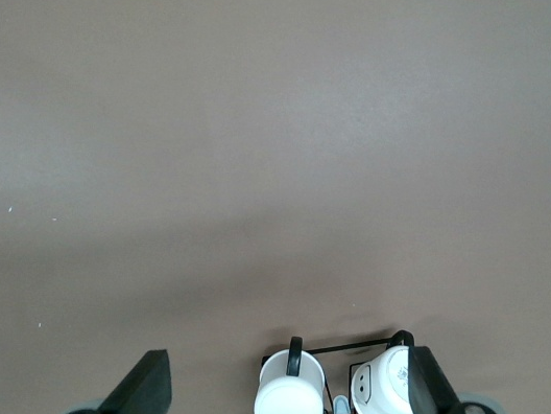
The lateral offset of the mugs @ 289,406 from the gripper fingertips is 2.0 cm to the left.
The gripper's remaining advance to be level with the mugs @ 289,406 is 30.8 cm.
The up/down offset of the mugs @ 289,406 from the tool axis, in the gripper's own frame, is 22.1 cm down.
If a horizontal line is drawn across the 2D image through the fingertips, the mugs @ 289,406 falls below it.
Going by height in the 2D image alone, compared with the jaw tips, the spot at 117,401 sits lower.
